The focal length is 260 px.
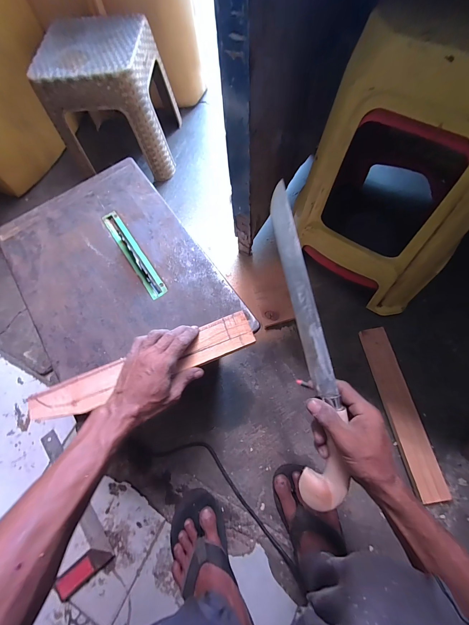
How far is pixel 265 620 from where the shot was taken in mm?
502

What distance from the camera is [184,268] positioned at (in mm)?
498

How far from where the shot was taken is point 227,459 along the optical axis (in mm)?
598

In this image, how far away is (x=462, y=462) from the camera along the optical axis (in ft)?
1.865

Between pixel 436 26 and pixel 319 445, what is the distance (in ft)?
1.690

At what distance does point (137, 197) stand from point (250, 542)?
0.764m

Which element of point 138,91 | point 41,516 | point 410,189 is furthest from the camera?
point 410,189

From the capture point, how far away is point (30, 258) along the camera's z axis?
525 mm

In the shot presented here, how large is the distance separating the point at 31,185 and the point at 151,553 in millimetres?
1134

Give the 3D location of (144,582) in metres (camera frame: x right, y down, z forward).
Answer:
(-0.180, 0.541, 0.524)

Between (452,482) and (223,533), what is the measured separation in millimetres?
499

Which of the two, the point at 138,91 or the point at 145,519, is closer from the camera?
the point at 145,519

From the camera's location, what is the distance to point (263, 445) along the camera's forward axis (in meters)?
0.605

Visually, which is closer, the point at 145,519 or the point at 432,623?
the point at 432,623

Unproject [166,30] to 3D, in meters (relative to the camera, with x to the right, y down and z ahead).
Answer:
(-0.219, -0.905, 0.839)

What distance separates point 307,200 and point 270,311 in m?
0.277

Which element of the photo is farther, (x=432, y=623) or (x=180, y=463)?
(x=180, y=463)

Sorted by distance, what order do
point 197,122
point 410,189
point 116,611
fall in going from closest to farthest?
point 116,611 → point 410,189 → point 197,122

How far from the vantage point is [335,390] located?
351mm

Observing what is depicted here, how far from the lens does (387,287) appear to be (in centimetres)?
58.6

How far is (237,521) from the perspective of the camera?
1.839 ft

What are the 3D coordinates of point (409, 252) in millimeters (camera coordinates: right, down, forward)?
(331, -114, 495)

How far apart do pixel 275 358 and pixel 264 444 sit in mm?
201
